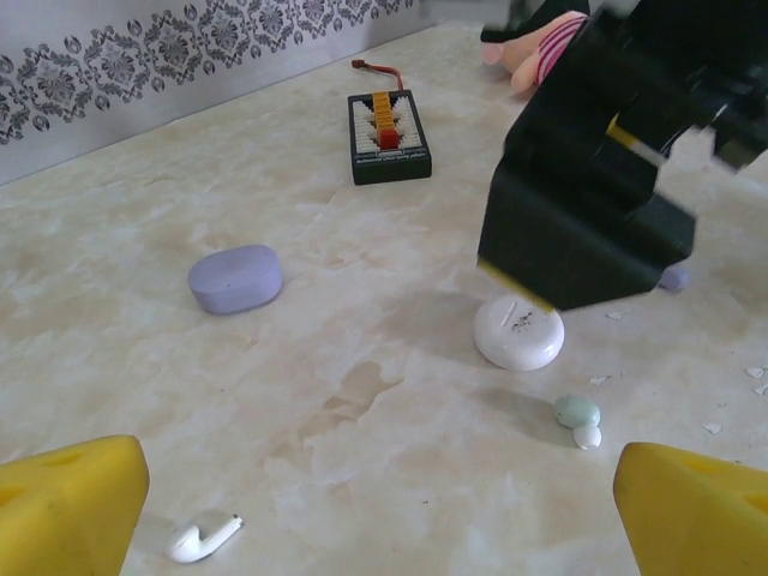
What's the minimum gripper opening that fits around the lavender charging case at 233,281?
Approx. 2.2 in.
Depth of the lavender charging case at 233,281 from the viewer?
Approx. 11.7 in.
